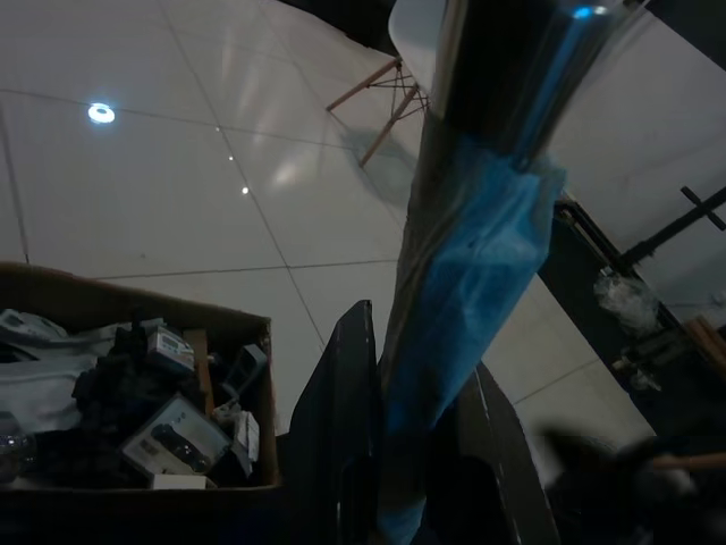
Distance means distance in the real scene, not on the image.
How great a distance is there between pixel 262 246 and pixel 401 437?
1.049 meters

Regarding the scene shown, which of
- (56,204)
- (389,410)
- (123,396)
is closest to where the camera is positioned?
(389,410)

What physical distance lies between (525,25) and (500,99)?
10 mm

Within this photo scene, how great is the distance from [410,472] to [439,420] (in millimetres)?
12

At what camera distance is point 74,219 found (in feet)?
2.774

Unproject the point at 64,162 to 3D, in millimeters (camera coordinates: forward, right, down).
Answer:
(899, -607, -227)

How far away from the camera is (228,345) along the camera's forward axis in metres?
0.778

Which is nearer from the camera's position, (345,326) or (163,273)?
(345,326)

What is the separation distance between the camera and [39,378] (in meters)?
0.573

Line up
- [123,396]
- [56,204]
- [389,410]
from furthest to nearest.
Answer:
[56,204] > [123,396] > [389,410]

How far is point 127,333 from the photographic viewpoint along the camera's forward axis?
649 mm

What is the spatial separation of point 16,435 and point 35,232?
42.5 cm

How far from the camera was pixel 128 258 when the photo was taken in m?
0.861

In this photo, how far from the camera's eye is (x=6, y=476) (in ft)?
1.615

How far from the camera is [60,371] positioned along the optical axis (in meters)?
0.595

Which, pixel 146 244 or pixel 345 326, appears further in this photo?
pixel 146 244

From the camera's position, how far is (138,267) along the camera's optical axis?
86.1 centimetres

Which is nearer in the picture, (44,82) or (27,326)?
(27,326)

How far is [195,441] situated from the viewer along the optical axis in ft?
2.000

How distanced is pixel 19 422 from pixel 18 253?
1.175 ft

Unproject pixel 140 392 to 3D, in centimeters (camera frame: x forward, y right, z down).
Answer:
(59.8, -30.0, 15.6)

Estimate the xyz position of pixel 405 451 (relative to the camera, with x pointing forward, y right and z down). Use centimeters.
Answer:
(7.3, 0.7, 2.9)

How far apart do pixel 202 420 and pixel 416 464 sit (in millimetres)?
617
